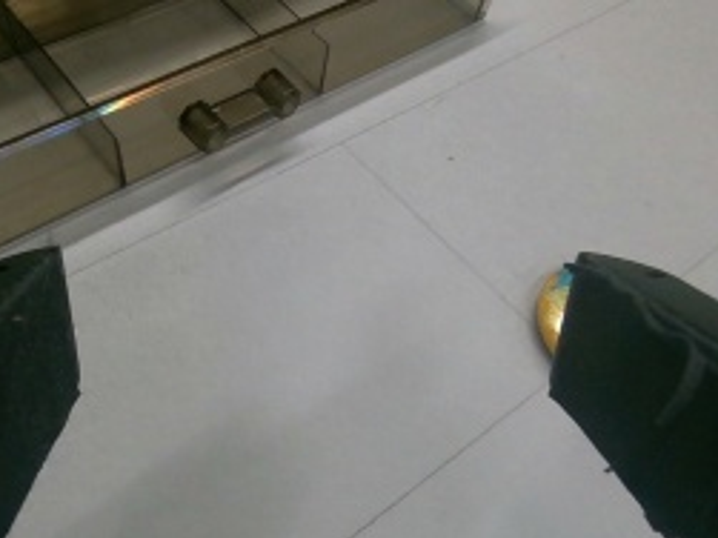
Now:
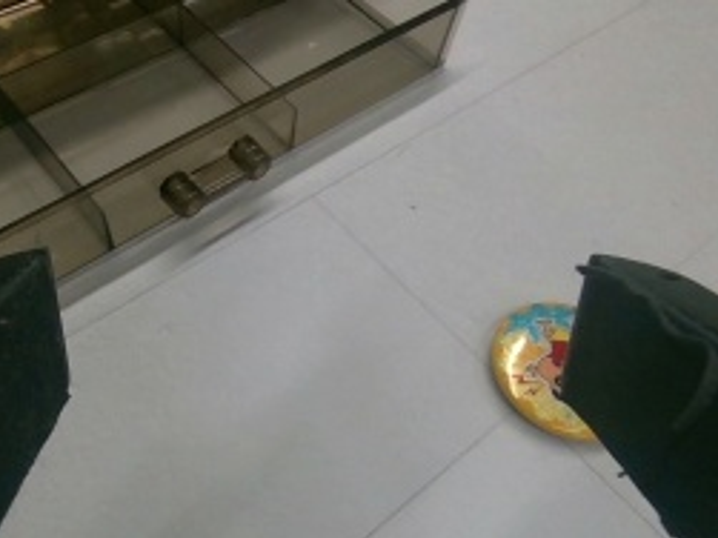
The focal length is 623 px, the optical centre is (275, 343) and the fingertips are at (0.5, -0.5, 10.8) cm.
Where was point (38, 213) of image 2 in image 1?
[45, 130]
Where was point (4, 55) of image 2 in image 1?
out of view
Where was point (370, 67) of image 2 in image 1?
[406, 13]
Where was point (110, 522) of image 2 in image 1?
[113, 473]
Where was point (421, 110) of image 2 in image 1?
[460, 61]
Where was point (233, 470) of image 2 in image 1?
[250, 423]
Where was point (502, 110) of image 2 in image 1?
[545, 65]
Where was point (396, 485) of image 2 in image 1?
[430, 444]
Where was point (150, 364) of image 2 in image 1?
[161, 307]
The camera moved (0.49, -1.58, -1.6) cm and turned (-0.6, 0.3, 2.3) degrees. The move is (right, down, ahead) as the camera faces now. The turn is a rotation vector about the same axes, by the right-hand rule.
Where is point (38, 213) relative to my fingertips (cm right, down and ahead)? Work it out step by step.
Match in image 1: (45, 130)
Lens distortion: small
Without the rotation = (45, 130) rotated by (0.6, -0.3, -2.3) degrees = (32, 132)
Disparity in y = 132 - 213 = -81 px
Pixels from centre = 132 - 343 = -211 px
Depth = (focal length * move down - pixels from centre * move ahead) / disparity = (623 * (-1.58) - (-211) * (-1.6)) / (-81) = (-984.34 - 337.6) / (-81) = -1321.94 / (-81) = 16.3 cm
Right of the camera = (x - centre x) * depth / focal length = (38 - 275) * 16.3 / 623 = -6.2 cm
Down from the camera = (y - centre y) * depth / focal length = (213 - 343) * 16.3 / 623 = -3.4 cm
Offset = (right, down, depth) - fingertips = (-6.2, -3.4, 16.3) - (0.5, -0.5, 10.8) = (-6.7, -2.9, 5.5) cm
Between the fingers? no
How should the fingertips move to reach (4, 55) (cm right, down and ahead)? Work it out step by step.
Match in image 1: out of view, so can't triangulate
Depth: about 21.1 cm
Right of the camera: about -9.3 cm
Down from the camera: about -9.9 cm
Offset = (right, down, depth) - fingertips = (-9.3, -9.9, 21.1) - (0.5, -0.5, 10.8) = (-9.8, -9.4, 10.3) cm
Between the fingers? no
